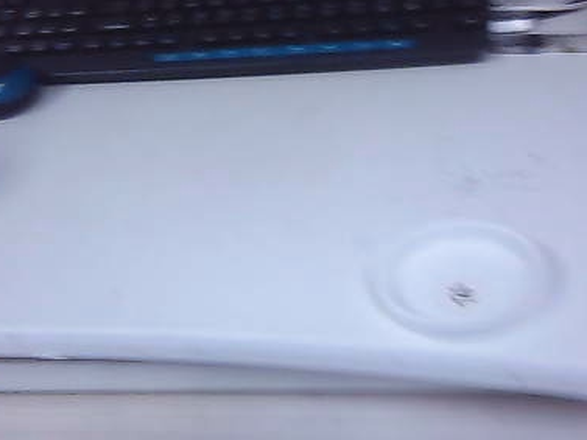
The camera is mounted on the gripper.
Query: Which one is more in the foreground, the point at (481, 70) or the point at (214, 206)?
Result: The point at (214, 206).
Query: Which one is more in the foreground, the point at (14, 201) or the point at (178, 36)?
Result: The point at (14, 201).
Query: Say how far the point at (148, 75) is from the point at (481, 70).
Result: 22.9 cm.
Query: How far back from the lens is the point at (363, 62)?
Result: 46.8 cm.
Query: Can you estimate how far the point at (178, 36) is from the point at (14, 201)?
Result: 17.7 cm.
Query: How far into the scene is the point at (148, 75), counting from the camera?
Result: 50.6 cm.
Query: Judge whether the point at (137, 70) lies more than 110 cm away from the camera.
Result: No.
